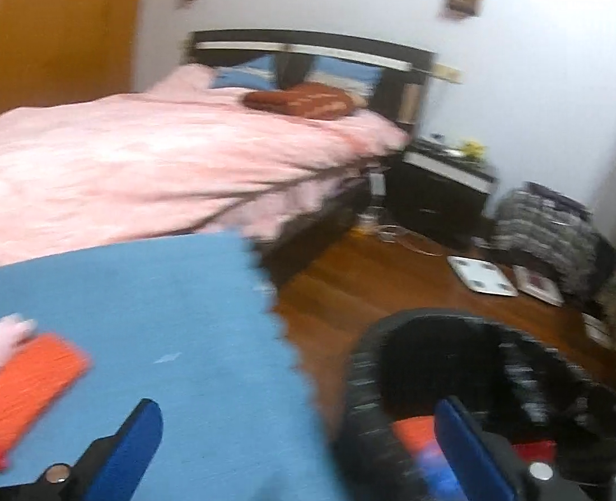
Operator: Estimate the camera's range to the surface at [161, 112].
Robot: 1246 mm
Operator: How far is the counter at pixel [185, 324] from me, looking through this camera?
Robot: 301 mm
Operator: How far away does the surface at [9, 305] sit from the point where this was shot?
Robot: 266 mm
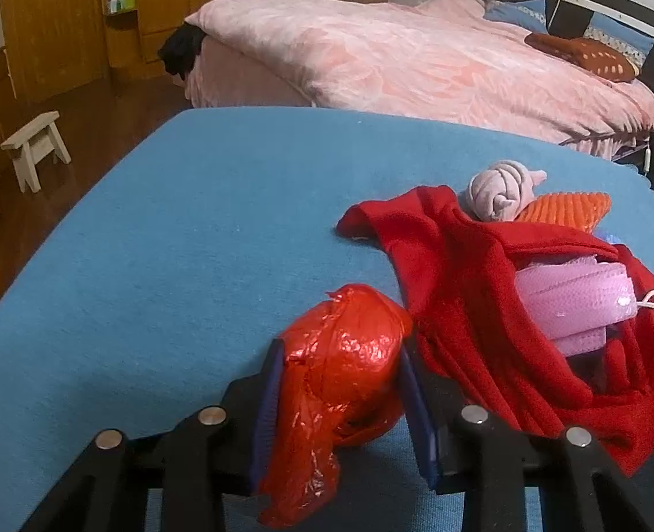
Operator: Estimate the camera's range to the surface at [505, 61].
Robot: 611 mm
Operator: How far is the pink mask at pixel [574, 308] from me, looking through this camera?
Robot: 116 mm
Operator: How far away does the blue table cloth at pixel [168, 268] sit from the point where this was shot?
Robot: 189 mm
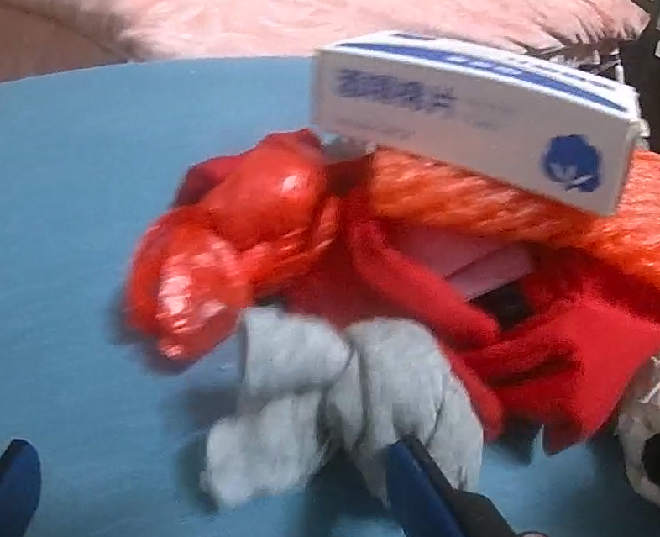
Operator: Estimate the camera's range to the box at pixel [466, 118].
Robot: 145 mm
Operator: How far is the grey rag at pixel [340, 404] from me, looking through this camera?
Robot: 133 mm
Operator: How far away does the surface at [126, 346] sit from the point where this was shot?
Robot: 170 mm
